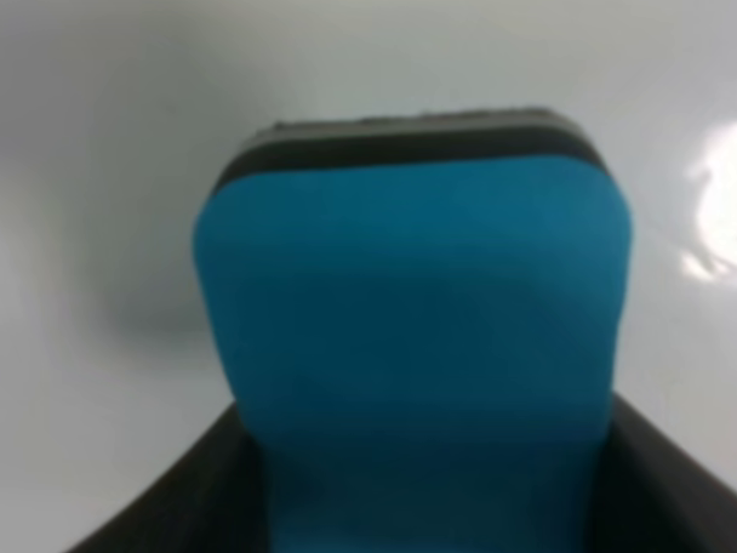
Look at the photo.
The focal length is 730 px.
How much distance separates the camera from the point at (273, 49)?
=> ~166 mm
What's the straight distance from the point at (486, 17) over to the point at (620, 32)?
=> ~31 mm
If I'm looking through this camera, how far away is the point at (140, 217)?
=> ~182 mm
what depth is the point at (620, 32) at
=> ~168 mm
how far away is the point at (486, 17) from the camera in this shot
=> ~165 mm
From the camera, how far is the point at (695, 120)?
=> ~179 mm
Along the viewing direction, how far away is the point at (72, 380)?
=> ~199 mm
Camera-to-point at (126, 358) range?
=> ~198 mm
